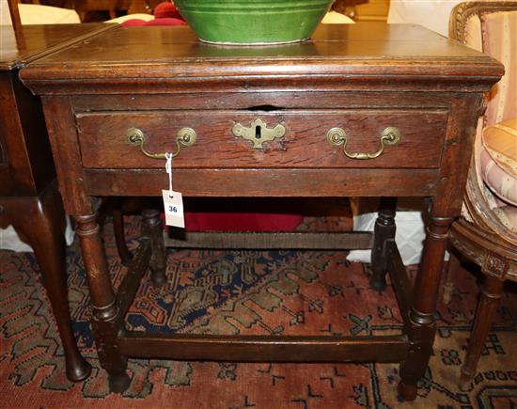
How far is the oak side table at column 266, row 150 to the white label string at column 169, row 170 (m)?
0.165 m

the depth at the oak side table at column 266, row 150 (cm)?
118.1 cm

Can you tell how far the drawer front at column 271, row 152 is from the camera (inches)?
46.6 in

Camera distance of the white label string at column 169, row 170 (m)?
1.201 m

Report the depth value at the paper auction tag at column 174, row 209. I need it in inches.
48.5 in

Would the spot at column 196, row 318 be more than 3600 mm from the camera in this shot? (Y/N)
N

